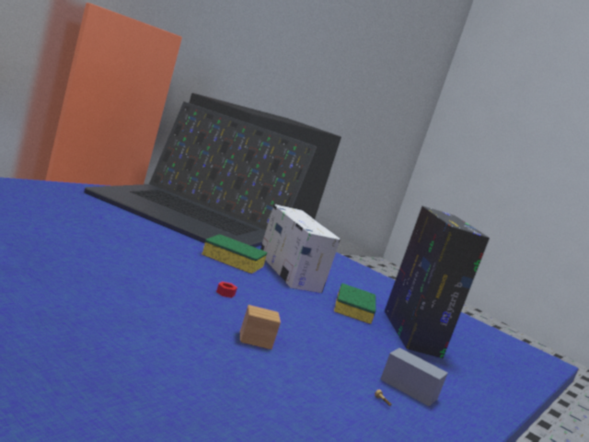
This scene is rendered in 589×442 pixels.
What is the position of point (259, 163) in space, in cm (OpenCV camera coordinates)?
(-7.7, -12.9, 133.6)

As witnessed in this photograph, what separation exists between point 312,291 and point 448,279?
0.249 m

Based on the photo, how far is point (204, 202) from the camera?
1356 millimetres

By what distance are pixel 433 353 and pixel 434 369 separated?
0.522 feet

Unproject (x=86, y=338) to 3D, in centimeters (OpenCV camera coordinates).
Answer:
(-21.8, 12.3, 62.8)

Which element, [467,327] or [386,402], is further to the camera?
[467,327]

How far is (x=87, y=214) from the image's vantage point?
41.71 inches

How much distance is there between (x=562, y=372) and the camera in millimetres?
1017

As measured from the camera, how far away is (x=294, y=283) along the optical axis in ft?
3.297

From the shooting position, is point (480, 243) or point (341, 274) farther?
point (341, 274)

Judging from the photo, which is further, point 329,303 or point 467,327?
point 467,327

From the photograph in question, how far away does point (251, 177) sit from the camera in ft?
4.383

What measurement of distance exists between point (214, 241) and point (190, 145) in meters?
0.431

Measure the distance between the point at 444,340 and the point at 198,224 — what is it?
1.746 feet

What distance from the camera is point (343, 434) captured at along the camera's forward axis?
600mm

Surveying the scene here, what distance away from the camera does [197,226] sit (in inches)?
45.81

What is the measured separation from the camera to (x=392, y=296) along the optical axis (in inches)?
39.99
